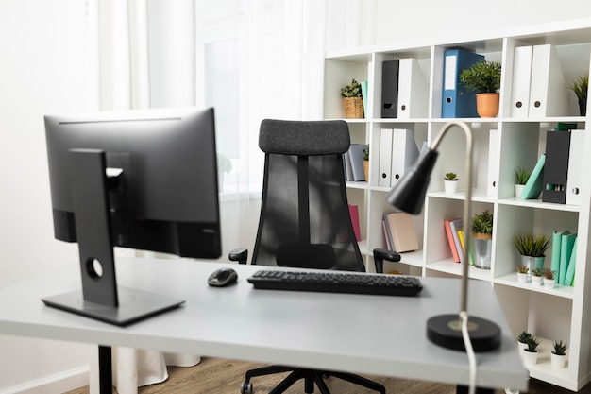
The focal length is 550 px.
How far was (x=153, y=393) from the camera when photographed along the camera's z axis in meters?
2.77

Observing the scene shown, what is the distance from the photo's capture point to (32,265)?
2.63 meters

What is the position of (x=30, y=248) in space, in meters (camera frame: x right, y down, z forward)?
(-1.26, 0.24, 2.62)

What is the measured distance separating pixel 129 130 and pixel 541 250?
6.93 ft

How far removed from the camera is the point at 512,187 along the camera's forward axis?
2.76 m

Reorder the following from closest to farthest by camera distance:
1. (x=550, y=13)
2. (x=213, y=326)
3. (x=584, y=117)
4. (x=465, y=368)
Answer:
1. (x=465, y=368)
2. (x=213, y=326)
3. (x=584, y=117)
4. (x=550, y=13)

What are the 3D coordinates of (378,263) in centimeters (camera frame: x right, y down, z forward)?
(37, 29, 246)

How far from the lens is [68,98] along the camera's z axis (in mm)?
2691

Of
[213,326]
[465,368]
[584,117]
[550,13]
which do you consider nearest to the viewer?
[465,368]

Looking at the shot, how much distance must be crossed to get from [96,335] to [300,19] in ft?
8.60

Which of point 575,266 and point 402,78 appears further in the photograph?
point 402,78

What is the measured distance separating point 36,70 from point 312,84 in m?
1.54

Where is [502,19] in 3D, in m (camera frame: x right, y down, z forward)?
(1.17, -1.00, 3.11)

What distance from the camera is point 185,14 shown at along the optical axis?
2908 millimetres

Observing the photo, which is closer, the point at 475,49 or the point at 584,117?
the point at 584,117

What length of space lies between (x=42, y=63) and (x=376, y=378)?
2.28 metres

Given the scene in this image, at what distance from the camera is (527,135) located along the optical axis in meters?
2.80

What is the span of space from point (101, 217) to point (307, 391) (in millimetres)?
1631

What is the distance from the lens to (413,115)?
3.10 metres

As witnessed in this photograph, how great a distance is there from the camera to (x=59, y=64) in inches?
104

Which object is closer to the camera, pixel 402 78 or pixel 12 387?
pixel 12 387

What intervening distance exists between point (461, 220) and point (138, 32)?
1.99 meters

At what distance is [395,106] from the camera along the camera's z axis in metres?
3.13
